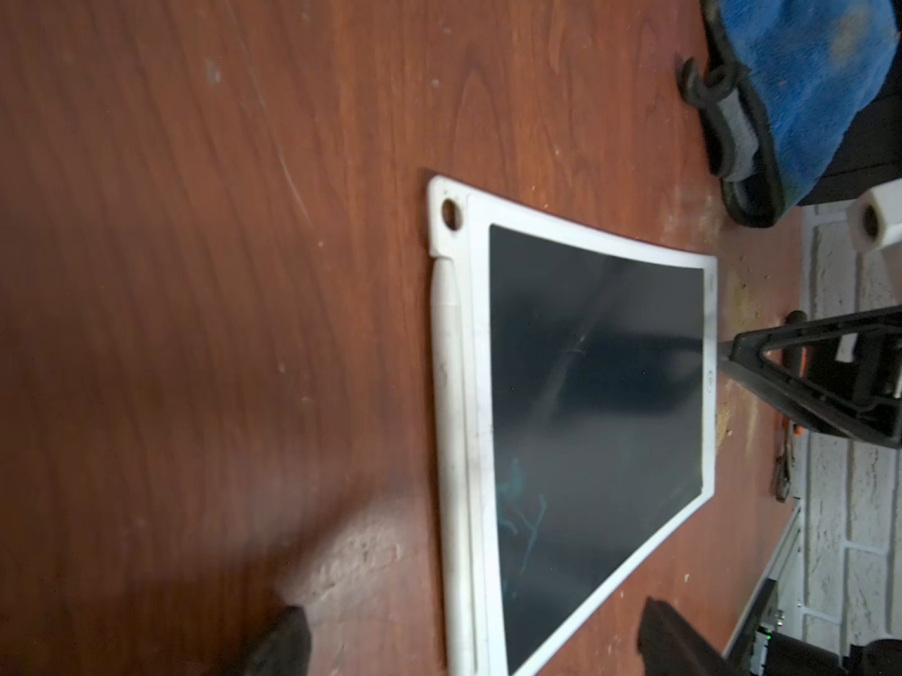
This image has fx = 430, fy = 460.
Query: To swap the fluffy blue cleaning mitt and the white-framed tablet, which way should someone at the camera slide the fluffy blue cleaning mitt, right or left?
(A) left
(B) right
Result: (A) left
Query: With respect to the fluffy blue cleaning mitt, does a rightward slide of the gripper in the camera image move it toward it or away from it?
(A) away from it
(B) toward it
Result: (B) toward it
